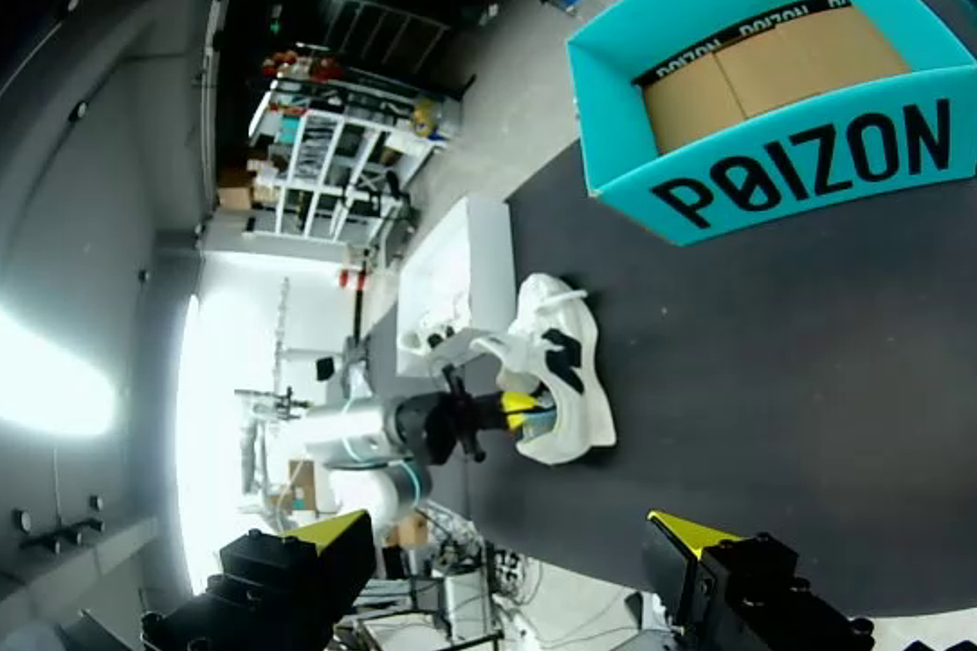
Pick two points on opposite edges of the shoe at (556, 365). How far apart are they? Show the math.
Real span ≈ 14.0 cm
Opposite edges: (500, 387), (596, 350)
Span in pixels = sqrt((596 - 500)^2 + (387 - 350)^2) = 103 px
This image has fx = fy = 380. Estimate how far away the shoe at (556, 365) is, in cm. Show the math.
Distance = focal length * real span / span in pixels = 380 * 14.0 / 103 = 51.7 cm
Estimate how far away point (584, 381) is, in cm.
49.6
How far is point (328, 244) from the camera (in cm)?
475.6
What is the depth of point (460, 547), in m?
2.19
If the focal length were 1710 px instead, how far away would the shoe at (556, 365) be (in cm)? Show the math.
Distance = focal length * real span / span in pixels = 1710 * 14.0 / 103 = 232.4 cm
